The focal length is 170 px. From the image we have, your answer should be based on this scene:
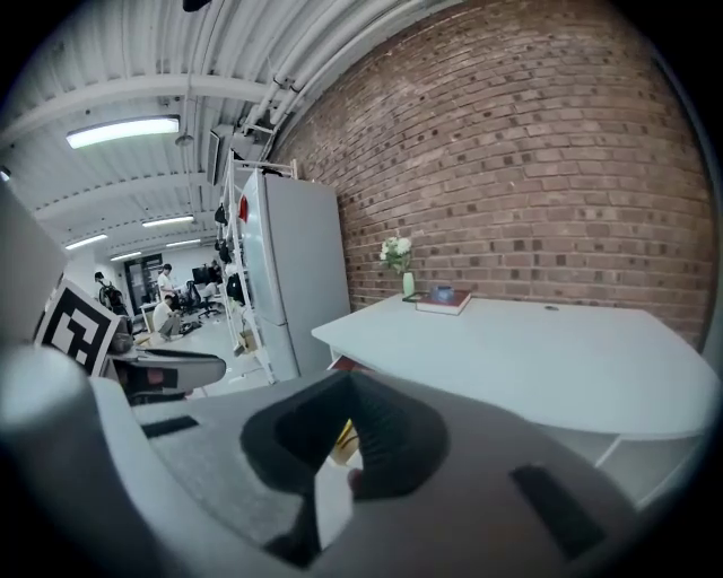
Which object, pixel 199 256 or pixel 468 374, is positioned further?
pixel 199 256

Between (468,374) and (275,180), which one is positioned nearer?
(468,374)

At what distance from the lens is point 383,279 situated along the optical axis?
3.407ft

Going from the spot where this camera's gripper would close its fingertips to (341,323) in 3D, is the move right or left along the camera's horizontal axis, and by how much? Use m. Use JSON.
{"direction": "left", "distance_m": 0.051}

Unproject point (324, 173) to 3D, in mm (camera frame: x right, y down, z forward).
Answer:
(-253, -908, 1173)

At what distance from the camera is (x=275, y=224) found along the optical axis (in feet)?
2.597

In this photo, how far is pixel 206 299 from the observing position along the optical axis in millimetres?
3592

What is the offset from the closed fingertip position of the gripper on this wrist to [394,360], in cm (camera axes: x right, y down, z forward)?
(9.3, 11.1, 26.3)

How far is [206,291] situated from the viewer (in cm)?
360.6

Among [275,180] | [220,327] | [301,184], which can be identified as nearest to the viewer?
[275,180]

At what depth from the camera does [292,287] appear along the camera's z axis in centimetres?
88.4

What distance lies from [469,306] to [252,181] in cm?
118.3

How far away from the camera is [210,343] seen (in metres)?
2.103

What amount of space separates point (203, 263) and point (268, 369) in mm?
4402

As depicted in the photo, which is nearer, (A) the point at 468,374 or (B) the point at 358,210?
(A) the point at 468,374

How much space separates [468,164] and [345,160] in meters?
0.800

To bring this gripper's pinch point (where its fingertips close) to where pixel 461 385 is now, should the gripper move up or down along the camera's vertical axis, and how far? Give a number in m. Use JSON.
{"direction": "down", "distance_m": 0.123}

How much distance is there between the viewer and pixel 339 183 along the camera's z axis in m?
1.097

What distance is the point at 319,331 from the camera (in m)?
0.584

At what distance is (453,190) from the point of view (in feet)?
2.123

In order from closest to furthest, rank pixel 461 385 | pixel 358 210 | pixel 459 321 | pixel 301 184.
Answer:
pixel 461 385, pixel 459 321, pixel 301 184, pixel 358 210

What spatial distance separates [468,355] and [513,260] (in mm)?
515

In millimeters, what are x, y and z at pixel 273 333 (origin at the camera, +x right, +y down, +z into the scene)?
(-497, 266, 945)

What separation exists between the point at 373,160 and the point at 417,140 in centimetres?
29.1

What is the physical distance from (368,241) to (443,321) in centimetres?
69.7

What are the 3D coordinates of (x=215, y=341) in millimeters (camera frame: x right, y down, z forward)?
(-2227, 822, 2164)

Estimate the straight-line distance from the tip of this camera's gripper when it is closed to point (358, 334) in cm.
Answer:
42.5
